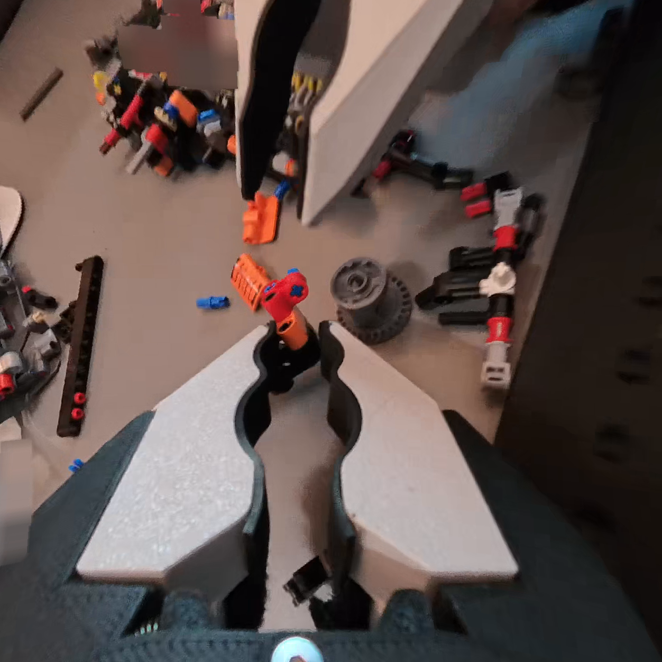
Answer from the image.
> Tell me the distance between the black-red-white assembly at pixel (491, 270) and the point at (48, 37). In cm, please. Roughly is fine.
Approximately 44cm.
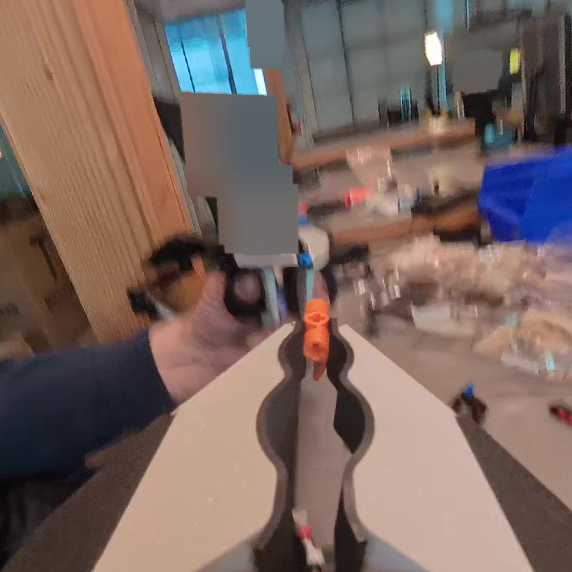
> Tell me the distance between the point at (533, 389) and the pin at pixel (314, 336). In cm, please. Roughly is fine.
Approximately 28cm.
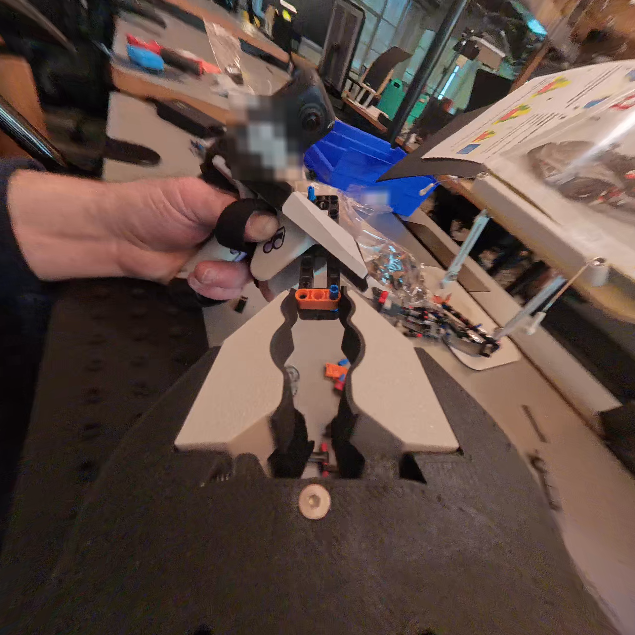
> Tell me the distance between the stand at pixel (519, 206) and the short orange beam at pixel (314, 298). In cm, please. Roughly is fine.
Approximately 34cm.
